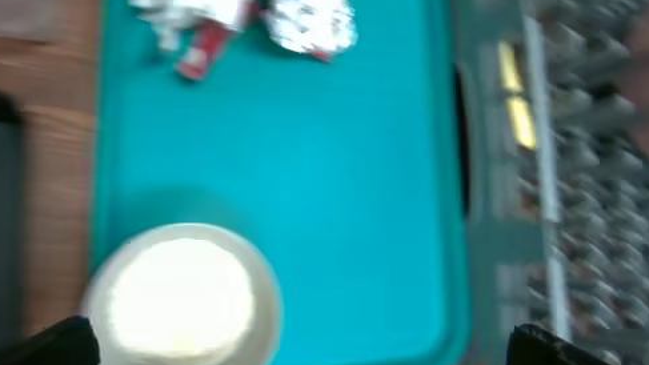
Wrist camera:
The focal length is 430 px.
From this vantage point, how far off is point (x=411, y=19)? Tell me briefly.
The camera is 43.6 centimetres from point (x=411, y=19).
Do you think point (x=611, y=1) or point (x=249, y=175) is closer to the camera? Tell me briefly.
The nearer one is point (x=249, y=175).
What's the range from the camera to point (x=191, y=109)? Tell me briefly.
That's 33.7 centimetres.
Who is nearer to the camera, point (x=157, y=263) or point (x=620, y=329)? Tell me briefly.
Pretty sure it's point (x=157, y=263).
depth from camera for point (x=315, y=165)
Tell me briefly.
The depth is 37.1 centimetres.
